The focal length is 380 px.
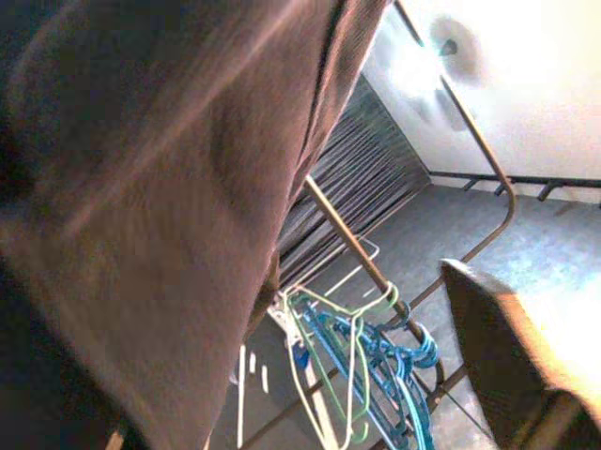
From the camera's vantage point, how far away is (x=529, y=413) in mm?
66

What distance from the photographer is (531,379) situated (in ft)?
0.213

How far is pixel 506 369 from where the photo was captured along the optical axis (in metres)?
0.073

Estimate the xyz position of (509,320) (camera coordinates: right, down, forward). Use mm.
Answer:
(40, 20, 72)

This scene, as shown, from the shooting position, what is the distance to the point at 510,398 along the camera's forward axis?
71 millimetres

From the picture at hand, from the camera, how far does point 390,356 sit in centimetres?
71.1

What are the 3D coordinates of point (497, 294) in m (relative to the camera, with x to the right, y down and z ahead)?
(0.041, 0.016, 0.078)

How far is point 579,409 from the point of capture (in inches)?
2.42

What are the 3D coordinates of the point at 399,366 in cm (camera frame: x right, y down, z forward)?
(18.2, 27.2, 69.3)

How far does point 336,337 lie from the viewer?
28.57 inches

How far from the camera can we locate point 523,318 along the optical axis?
72 millimetres

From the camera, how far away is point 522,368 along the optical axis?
68mm
